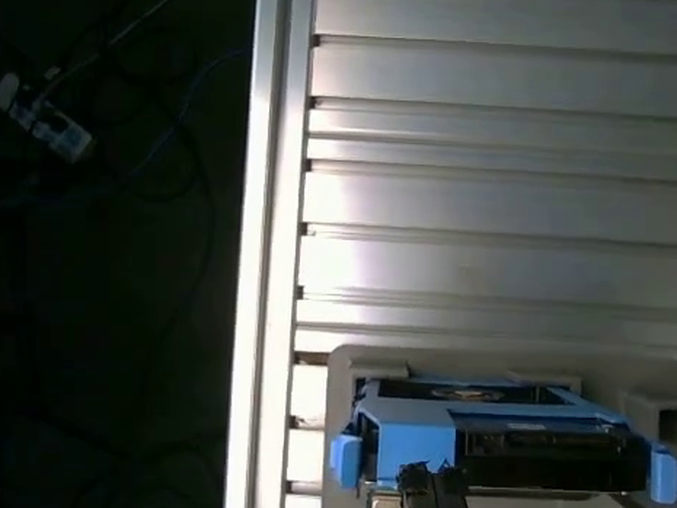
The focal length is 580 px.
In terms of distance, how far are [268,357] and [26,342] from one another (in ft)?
3.391

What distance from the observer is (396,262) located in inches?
13.77

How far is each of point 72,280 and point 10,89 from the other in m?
0.402

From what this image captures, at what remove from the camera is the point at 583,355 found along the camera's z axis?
33.1cm

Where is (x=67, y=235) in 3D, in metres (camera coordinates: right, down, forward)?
(-0.545, -0.036, 1.214)

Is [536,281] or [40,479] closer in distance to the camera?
[536,281]

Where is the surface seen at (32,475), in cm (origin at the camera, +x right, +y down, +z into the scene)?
(-61.1, 44.5, 117.9)

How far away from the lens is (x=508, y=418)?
208mm

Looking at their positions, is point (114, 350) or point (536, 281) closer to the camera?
point (536, 281)

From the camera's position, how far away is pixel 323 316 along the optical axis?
35.1cm

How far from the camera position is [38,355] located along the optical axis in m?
1.195

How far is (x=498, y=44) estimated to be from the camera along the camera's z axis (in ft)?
1.168

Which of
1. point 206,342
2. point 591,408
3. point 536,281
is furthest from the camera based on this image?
point 206,342

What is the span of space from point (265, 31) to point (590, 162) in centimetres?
21.6

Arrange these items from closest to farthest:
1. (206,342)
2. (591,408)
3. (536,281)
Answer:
(591,408) < (536,281) < (206,342)

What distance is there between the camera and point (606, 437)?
18.9 centimetres

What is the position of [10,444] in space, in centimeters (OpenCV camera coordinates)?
(-65.5, 38.4, 118.6)

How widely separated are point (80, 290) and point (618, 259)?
1.105 m

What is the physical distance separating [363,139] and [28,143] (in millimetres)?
1098

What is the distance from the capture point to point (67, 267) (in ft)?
3.960

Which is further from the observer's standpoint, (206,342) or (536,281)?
(206,342)

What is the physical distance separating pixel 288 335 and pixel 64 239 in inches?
39.77

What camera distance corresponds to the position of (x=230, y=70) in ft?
4.012
